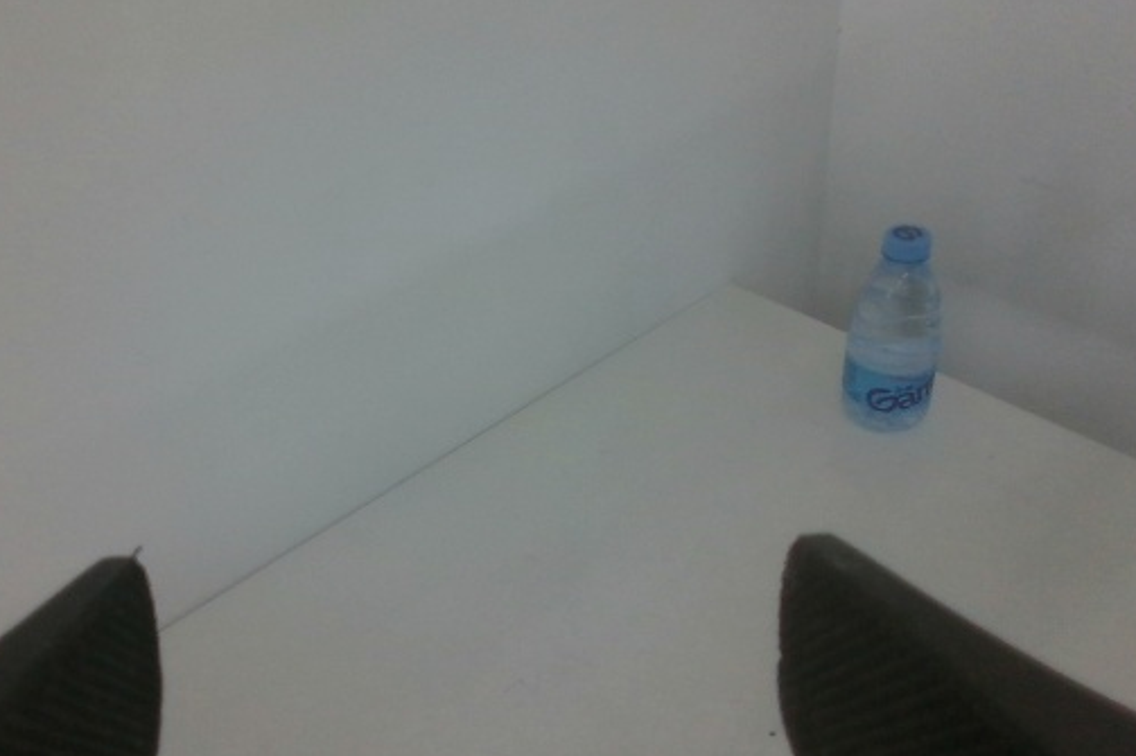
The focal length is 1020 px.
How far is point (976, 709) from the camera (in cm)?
7.9
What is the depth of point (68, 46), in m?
0.508
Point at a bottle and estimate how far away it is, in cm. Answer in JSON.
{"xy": [893, 346], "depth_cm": 74.7}
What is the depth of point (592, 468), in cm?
79.4
